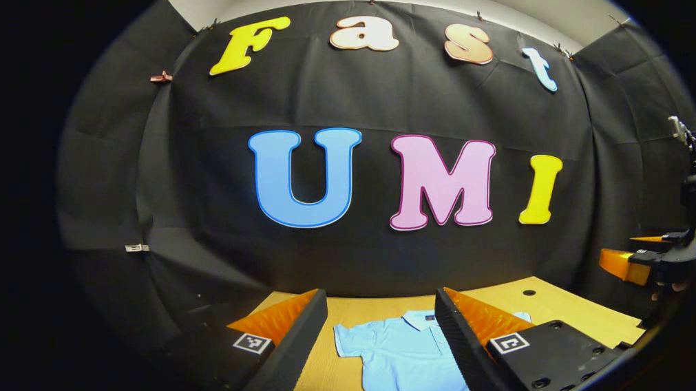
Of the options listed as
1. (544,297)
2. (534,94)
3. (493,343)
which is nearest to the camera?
(493,343)

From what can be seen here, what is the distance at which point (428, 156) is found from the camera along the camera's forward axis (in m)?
0.60

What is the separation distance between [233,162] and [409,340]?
742 millimetres

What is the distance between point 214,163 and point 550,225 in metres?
1.26

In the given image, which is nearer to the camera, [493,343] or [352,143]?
[493,343]

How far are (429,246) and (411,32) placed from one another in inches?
34.41

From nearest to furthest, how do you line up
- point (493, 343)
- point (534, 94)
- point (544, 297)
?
point (493, 343) < point (544, 297) < point (534, 94)

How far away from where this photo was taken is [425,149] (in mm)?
601

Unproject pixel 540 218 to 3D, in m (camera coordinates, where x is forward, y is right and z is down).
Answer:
(0.618, 0.731, 0.107)

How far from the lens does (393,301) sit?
67.3cm

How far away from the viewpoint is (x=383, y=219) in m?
0.62

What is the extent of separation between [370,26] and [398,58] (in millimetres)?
209

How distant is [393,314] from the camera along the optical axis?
23.18 inches

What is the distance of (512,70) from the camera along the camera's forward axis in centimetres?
57.4

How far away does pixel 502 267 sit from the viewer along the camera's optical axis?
0.65 m

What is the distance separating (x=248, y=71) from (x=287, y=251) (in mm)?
676

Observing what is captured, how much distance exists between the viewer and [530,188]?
2.001 ft

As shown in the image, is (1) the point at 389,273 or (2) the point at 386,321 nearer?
(2) the point at 386,321

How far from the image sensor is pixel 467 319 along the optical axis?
8.7cm

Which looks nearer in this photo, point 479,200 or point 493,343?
point 493,343

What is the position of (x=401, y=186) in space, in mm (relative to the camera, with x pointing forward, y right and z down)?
(608, 148, -27)

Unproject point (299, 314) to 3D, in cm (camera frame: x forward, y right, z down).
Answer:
(11.1, -3.2, 7.8)

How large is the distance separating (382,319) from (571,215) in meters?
0.94
